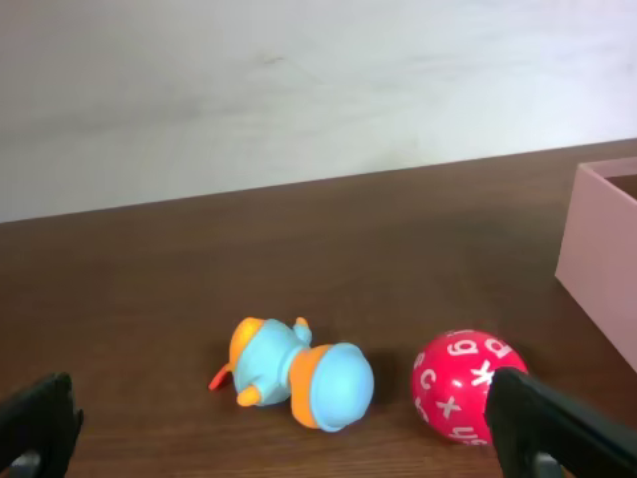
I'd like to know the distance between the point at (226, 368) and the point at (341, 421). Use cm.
10.5 cm

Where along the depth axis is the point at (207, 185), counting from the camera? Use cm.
61.8 cm

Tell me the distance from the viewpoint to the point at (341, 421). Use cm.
25.3 cm

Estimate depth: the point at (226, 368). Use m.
0.317 m

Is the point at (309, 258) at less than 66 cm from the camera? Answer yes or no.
yes

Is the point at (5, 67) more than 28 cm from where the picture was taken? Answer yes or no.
yes

